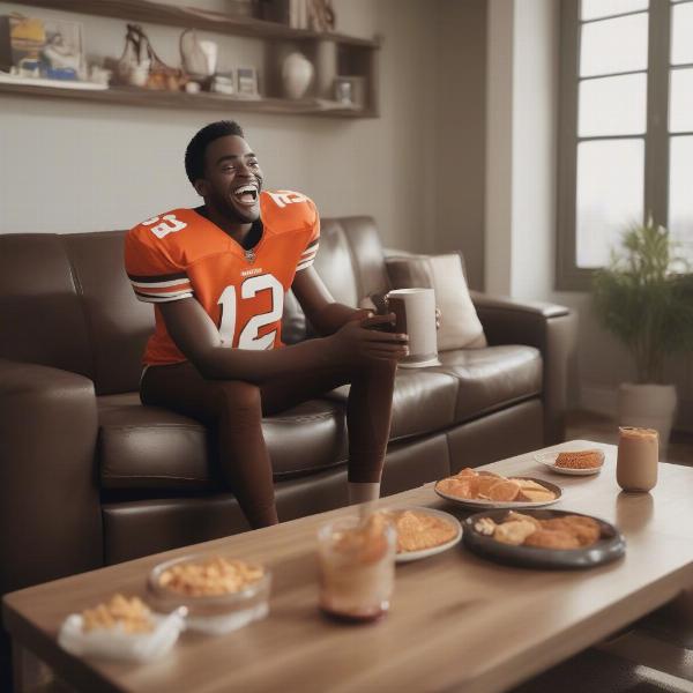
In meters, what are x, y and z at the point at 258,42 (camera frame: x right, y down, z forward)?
(-0.37, -1.27, 3.82)

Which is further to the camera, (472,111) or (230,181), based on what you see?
(472,111)

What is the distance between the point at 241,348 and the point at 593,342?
2537 mm

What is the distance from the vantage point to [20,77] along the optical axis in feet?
9.74

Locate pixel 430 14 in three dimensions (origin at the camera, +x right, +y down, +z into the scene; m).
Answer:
(0.42, -1.66, 4.58)

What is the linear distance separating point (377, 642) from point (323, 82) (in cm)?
319

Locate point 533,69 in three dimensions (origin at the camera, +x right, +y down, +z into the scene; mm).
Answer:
(864, -1281, 4246)

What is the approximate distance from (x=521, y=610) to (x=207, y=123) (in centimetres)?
287

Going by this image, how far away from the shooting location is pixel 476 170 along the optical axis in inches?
180

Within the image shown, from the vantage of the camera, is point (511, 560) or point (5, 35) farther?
point (5, 35)

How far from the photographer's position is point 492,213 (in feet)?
14.1

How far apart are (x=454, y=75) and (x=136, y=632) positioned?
4017 mm

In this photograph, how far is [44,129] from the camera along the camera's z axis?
3.22 meters

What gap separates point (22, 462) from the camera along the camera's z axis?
6.27 feet

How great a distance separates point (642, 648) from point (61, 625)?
1.19 metres

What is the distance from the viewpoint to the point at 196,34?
3539mm

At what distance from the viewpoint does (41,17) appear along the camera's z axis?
3.14 meters

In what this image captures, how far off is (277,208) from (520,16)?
88.6 inches

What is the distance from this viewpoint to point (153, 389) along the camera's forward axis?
7.61ft

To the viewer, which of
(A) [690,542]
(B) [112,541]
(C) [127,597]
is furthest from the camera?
(B) [112,541]

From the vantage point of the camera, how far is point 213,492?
2.19 meters

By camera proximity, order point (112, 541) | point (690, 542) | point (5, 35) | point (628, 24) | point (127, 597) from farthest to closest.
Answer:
point (628, 24) → point (5, 35) → point (112, 541) → point (690, 542) → point (127, 597)

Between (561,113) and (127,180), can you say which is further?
(561,113)
